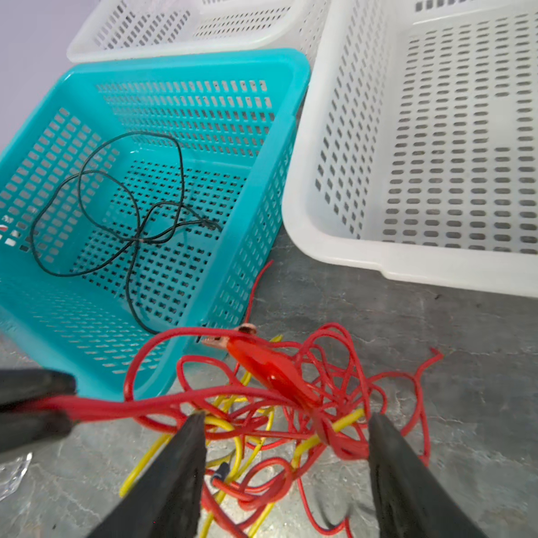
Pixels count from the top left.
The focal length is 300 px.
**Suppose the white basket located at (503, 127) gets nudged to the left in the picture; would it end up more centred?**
yes

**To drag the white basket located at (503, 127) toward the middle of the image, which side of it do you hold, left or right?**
left

